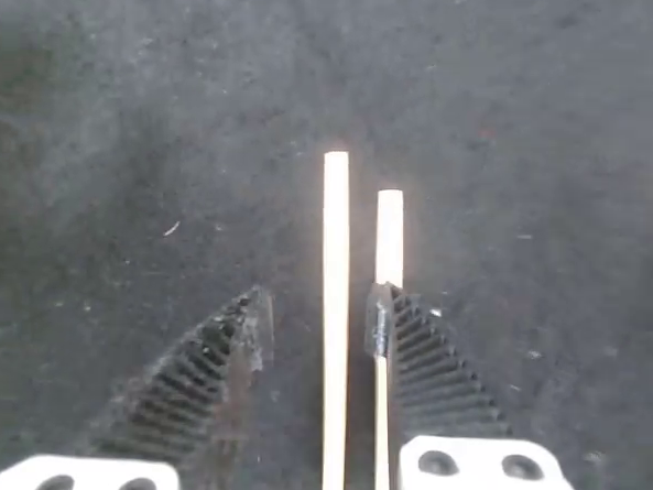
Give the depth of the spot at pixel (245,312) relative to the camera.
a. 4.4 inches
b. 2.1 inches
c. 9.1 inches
a
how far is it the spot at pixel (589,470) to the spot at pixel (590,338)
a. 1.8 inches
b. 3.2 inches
a
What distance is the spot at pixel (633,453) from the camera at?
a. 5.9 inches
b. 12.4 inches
a
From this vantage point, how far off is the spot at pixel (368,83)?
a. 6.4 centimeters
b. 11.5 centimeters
b
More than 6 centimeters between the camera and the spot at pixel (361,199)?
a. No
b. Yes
b
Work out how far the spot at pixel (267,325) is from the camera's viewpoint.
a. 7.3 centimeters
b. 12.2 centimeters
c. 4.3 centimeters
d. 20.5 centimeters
b
